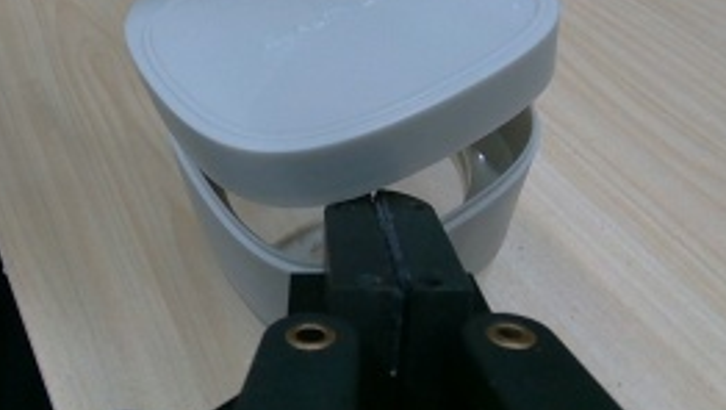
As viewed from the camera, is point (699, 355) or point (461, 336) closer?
point (461, 336)

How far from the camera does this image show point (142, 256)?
0.745ft

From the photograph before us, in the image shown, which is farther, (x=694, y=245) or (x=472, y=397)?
(x=694, y=245)

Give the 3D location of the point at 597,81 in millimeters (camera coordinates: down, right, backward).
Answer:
(-56, 106, -282)

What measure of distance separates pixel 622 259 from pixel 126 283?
0.185m

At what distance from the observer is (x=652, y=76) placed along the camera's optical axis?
284 millimetres

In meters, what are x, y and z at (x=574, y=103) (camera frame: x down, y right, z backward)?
(-0.045, 0.093, -0.274)

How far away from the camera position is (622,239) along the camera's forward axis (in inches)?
9.26

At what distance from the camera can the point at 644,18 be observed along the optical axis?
12.10 inches

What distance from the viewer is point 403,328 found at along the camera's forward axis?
0.260 ft

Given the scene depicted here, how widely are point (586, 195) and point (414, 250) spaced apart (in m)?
0.179

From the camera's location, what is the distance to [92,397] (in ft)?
0.645

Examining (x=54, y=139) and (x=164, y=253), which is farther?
(x=54, y=139)

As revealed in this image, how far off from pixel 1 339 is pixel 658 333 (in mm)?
261

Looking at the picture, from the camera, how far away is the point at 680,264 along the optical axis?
230mm

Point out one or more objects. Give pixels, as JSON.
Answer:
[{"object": "white box", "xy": [491, 209]}]

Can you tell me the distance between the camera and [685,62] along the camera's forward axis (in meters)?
0.290

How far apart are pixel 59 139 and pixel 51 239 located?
53 mm
